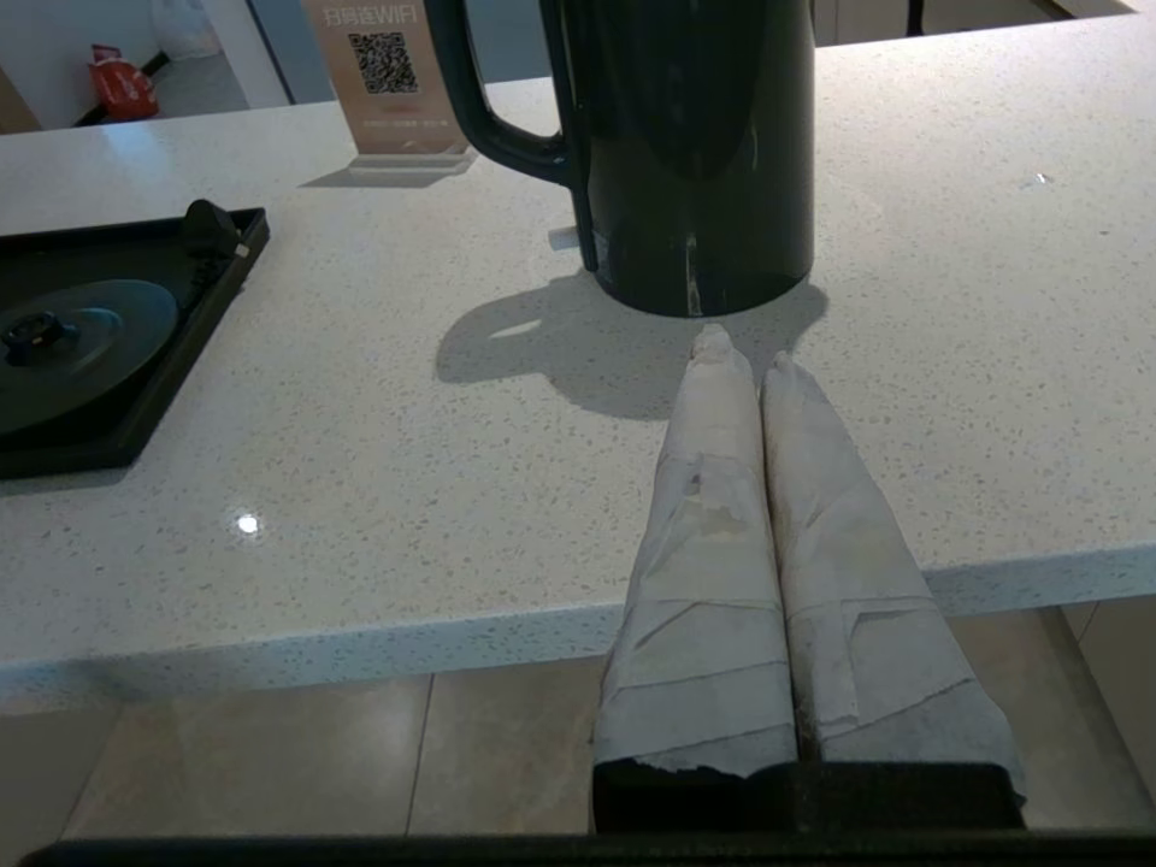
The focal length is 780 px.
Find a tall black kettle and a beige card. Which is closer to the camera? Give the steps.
Tall black kettle: pixel (678, 154), depth ≈ 38.1 cm
Beige card: pixel (416, 118), depth ≈ 59.8 cm
Depths: 38.1 < 59.8
Closer: tall black kettle
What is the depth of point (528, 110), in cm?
68.5
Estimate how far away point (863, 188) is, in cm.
53.5
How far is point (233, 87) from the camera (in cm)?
327.7
